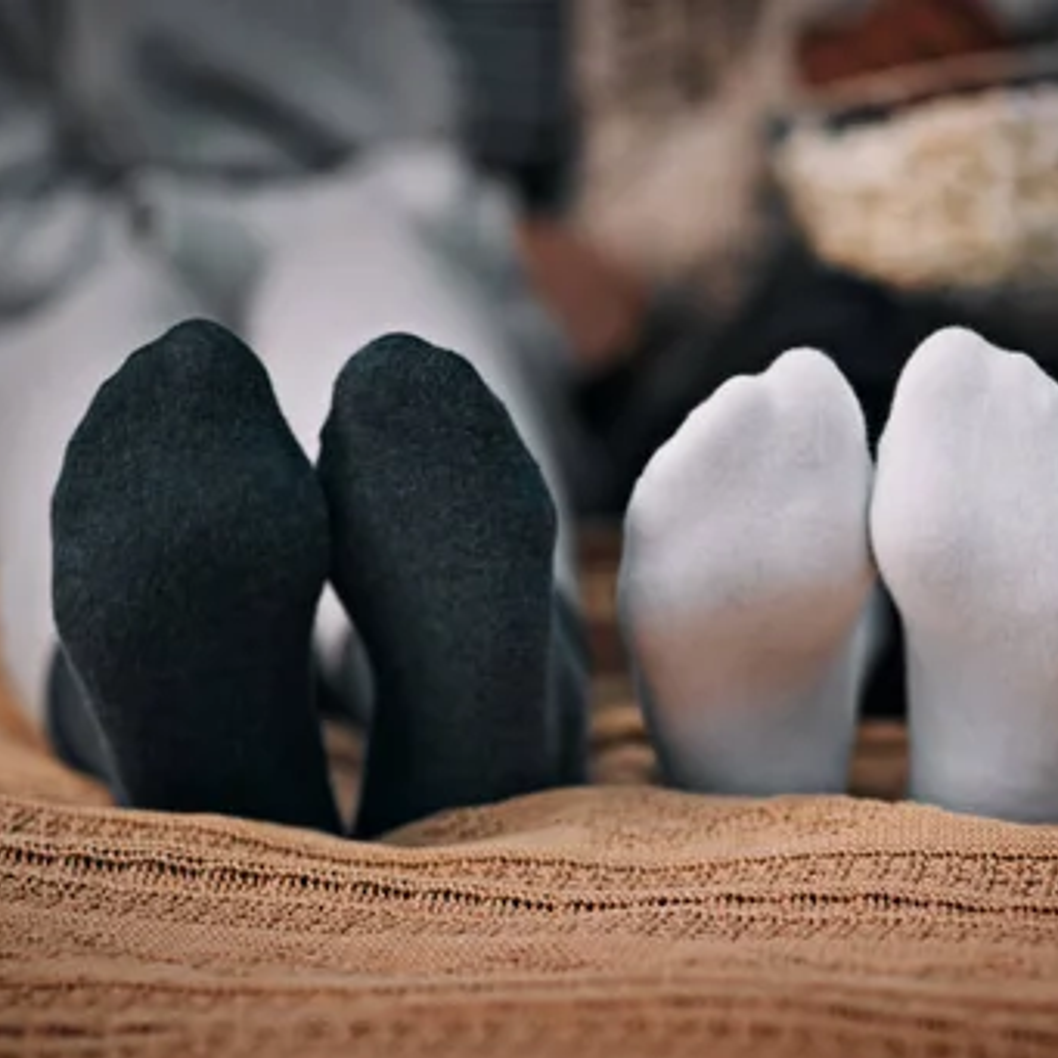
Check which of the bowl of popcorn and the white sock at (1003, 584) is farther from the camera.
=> the bowl of popcorn
